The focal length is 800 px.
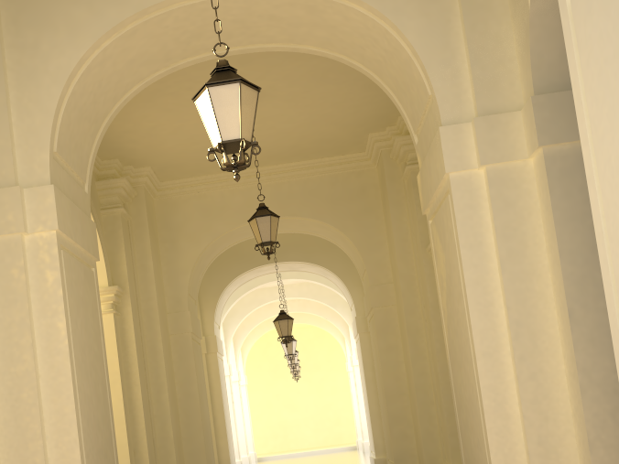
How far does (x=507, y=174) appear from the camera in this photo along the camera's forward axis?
7.35 meters

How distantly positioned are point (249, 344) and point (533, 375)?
30.4m

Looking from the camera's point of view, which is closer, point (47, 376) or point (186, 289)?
point (47, 376)

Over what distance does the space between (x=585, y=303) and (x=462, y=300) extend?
3.50ft

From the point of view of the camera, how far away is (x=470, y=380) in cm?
740

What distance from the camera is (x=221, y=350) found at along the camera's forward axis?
819 inches

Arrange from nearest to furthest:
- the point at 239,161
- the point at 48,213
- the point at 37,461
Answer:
the point at 239,161 < the point at 37,461 < the point at 48,213

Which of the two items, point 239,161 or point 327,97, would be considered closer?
point 239,161

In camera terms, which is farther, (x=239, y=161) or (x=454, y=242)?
(x=454, y=242)

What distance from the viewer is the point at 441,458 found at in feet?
46.2

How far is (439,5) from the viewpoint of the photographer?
7814mm

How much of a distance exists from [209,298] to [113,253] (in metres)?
6.35

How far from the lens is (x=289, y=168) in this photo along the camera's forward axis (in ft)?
53.2

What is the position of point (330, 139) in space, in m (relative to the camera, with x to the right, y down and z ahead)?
(0.36, -1.65, 15.24)

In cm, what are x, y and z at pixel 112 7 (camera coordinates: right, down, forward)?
(-185, -207, 783)

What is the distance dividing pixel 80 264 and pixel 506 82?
4.36m

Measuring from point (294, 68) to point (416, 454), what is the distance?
7532mm

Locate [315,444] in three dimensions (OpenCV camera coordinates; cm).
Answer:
(37, 1100, 4085)

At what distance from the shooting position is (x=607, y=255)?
13.2 ft

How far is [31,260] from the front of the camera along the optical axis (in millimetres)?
7276

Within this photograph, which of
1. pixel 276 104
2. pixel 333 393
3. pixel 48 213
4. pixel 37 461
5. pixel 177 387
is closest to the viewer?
pixel 37 461

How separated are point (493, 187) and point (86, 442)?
4.33 metres

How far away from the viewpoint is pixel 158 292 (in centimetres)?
1510
